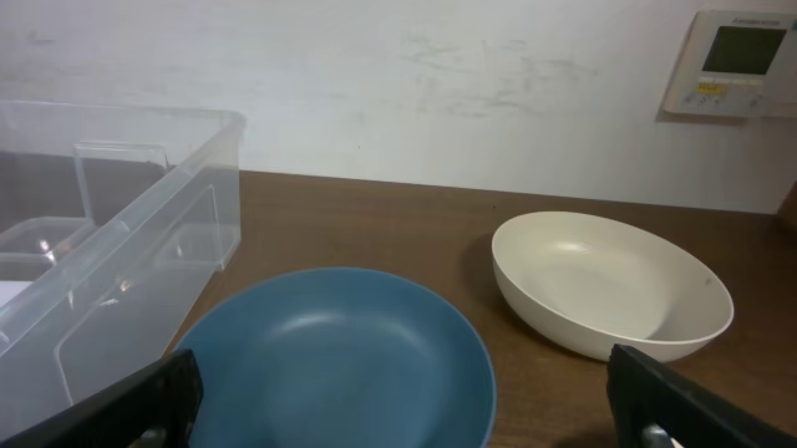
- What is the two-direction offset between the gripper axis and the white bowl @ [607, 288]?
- Go 22.0 centimeters to the right and 16.6 centimeters down.
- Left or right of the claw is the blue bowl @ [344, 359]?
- That's left.
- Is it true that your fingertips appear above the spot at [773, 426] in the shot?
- Yes.
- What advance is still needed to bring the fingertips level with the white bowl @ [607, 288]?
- About 28.4 centimeters along the axis.
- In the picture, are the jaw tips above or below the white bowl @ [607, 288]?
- In the picture, the jaw tips are below the white bowl @ [607, 288].
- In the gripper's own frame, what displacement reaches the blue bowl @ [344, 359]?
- Using the gripper's own axes, the move from the fingertips to the blue bowl @ [344, 359] is 4.1 centimeters to the left, 15.9 centimeters down and 17.3 centimeters forward.
